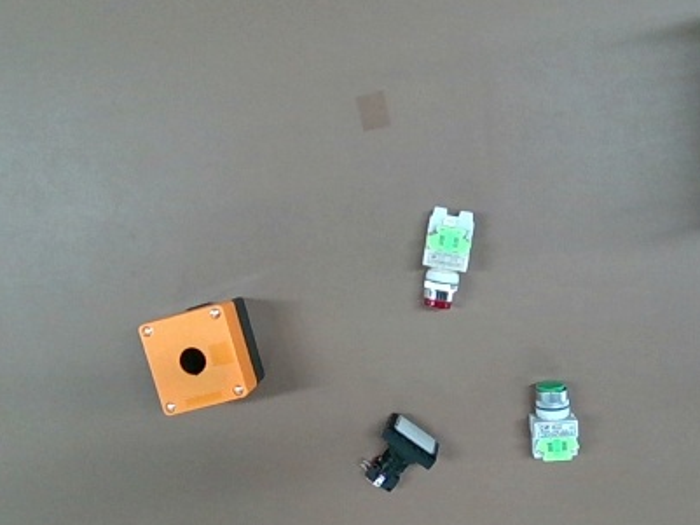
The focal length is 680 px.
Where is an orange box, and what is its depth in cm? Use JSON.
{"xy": [201, 349], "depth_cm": 53.2}
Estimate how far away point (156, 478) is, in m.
0.615
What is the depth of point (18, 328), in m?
0.603
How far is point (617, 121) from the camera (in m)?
0.561
